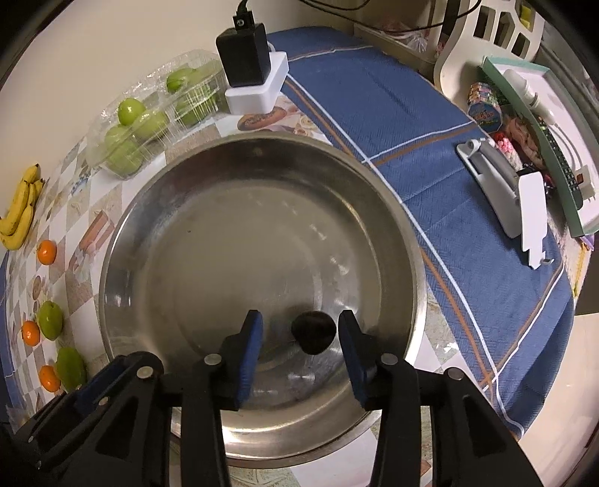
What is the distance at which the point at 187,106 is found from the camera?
0.181 metres

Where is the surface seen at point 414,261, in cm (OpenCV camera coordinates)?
(6.7, 0.2, 12.1)

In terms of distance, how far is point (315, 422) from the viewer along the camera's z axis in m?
0.115

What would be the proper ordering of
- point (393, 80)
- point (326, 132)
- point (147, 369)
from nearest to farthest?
point (147, 369) → point (326, 132) → point (393, 80)

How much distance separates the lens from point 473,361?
12.6 centimetres

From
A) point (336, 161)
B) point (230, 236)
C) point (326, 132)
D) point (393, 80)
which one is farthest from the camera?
point (393, 80)

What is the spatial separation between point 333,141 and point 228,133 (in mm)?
106

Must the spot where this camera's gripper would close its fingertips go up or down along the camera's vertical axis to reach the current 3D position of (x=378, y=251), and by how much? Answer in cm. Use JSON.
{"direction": "up", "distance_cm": 4.0}

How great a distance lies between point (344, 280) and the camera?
0.500 feet

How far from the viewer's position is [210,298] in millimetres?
157

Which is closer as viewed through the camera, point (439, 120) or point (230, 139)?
point (230, 139)

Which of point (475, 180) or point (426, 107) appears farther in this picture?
point (426, 107)

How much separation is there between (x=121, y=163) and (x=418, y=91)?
14.33 inches

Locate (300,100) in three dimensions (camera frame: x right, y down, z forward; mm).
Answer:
(2, -172, 209)

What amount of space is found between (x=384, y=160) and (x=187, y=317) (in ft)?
0.675

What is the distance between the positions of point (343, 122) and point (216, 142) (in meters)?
0.122

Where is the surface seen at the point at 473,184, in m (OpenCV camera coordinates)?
(0.171, -0.071, 0.168)

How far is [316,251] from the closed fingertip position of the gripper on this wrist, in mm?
52

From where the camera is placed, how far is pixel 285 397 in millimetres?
134

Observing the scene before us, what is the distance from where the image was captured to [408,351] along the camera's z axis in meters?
0.108

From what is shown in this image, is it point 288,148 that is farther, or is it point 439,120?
point 439,120

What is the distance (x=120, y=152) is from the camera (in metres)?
0.172

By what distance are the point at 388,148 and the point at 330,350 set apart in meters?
0.177

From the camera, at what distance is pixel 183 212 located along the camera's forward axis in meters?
0.176

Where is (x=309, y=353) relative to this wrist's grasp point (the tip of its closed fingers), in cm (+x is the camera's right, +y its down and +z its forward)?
(0.6, 2.2, 0.2)

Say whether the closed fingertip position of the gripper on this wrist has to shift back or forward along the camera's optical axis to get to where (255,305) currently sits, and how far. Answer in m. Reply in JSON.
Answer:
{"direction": "forward", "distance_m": 0.025}

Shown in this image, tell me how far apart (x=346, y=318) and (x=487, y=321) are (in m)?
0.134
